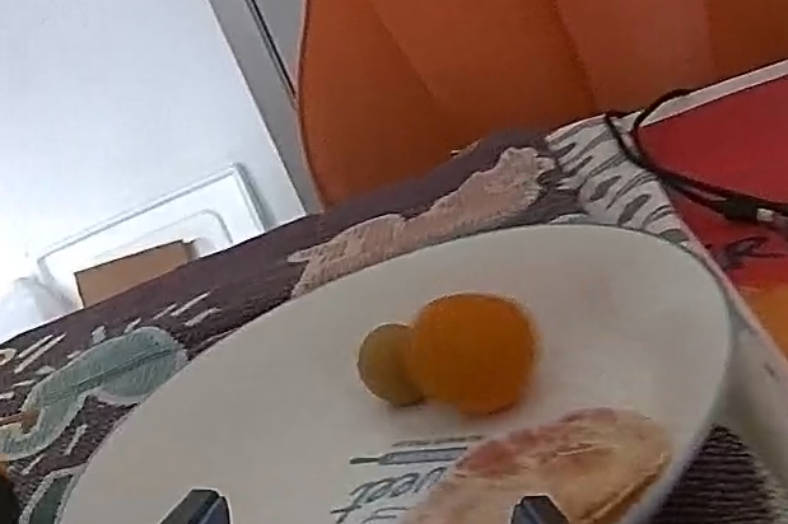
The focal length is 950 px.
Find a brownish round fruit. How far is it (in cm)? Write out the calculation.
Pixel: (381, 360)
Endpoints: (378, 327), (396, 406)
Span in the image = √((396 − 378)² + (406 − 327)²) = 81 px
Actual span ≈ 2.8 cm
Distance = focal length × actual span / span in the image = 950 × 2.8 / 81 = 32.8 cm
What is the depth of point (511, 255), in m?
0.33
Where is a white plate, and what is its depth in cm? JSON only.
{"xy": [274, 424], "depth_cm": 32.9}
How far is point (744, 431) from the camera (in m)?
0.23
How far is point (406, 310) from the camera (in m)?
0.34
